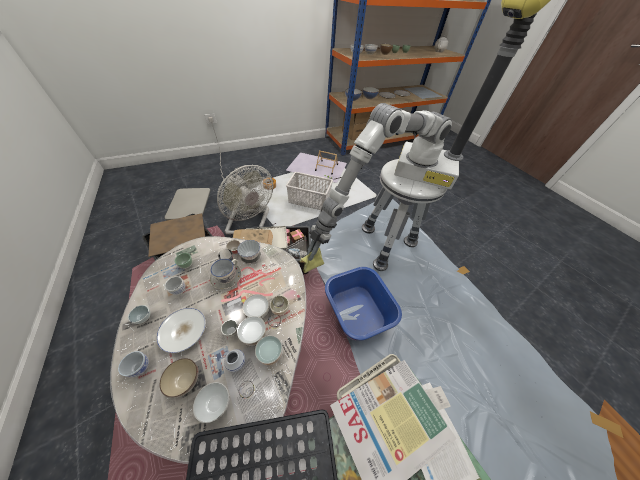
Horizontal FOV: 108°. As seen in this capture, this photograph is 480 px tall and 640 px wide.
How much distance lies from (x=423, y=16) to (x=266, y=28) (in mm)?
1509

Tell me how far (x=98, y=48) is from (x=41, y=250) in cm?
138.0

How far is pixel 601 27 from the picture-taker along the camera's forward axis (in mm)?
1693

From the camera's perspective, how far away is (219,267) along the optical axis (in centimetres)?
104.6

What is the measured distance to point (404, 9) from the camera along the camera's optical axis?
2084 mm

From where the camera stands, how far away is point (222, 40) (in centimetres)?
176.6

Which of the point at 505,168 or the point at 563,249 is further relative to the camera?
the point at 505,168

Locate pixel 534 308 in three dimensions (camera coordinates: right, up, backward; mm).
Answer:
(1263, -403, -1367)

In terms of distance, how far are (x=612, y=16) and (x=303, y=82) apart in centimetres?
228.7

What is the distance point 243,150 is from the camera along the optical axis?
7.825ft

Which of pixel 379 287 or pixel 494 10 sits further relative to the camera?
pixel 494 10

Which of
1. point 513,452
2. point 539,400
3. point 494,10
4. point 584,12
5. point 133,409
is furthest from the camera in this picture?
point 494,10

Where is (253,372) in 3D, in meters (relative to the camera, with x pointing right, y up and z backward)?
(-0.234, -0.466, -0.816)

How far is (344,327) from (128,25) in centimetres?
233.8

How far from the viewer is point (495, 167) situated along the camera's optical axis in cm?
241.1

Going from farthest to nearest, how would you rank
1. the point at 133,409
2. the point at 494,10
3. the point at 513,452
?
the point at 494,10, the point at 513,452, the point at 133,409

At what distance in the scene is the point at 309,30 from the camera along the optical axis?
6.324 ft

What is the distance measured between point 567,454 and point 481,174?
6.994ft

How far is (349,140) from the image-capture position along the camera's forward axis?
7.975 feet

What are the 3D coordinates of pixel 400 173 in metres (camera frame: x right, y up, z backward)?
(0.390, 0.322, -1.124)

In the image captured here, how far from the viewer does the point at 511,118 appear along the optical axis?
235.0 centimetres

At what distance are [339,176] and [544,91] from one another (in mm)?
1964

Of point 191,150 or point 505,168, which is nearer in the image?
point 191,150
